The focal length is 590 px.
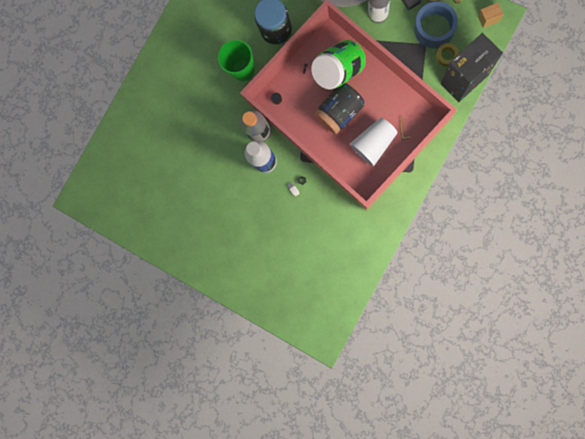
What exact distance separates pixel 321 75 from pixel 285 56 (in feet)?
0.44

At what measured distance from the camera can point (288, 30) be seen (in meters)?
1.42

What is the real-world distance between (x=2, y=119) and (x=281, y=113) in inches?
59.49

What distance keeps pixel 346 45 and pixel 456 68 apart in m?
0.26

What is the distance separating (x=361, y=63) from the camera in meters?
1.36

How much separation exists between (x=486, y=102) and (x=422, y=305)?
2.598ft

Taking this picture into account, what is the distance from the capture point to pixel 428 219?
7.154ft

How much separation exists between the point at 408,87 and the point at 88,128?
57.06 inches

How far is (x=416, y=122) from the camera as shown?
1404 mm

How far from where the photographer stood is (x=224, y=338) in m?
2.23

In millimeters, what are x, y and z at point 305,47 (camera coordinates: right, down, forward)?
(33, -423, 1451)

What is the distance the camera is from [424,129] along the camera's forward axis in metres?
1.40

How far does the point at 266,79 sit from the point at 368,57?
25.4 cm

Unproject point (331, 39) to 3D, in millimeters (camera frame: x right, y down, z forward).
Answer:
(96, -443, 1445)

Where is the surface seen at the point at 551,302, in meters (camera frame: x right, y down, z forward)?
(0.924, 0.296, 2.106)

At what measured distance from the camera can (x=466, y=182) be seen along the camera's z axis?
2.17 meters

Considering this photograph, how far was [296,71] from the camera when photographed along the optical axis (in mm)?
1449

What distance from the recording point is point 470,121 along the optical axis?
7.188 ft
